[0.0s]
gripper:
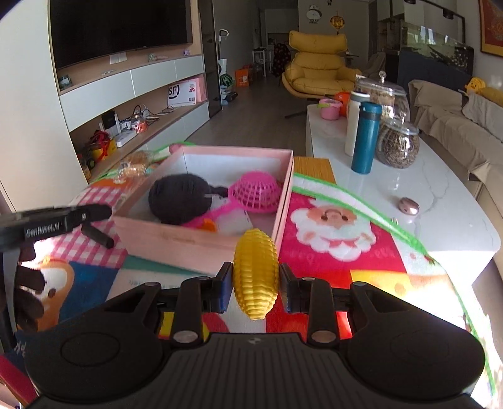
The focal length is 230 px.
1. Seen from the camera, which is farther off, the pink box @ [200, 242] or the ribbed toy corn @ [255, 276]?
the pink box
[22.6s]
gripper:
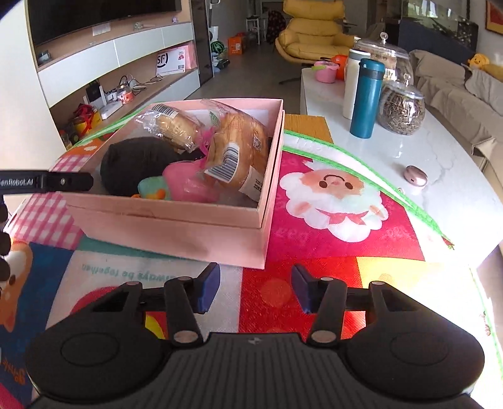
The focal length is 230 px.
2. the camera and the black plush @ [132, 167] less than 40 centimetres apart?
yes
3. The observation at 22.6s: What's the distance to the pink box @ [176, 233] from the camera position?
roughly 17 centimetres
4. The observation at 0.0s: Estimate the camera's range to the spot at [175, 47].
roughly 173 centimetres
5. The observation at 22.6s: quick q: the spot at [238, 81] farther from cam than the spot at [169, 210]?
yes
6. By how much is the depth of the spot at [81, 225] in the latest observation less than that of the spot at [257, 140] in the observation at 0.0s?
169 centimetres
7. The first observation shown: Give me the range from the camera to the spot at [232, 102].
roughly 302 centimetres
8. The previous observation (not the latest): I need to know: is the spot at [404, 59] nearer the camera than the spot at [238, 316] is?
no
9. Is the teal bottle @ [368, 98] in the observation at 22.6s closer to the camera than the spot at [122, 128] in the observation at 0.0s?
yes
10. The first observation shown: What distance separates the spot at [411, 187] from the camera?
roughly 59 centimetres
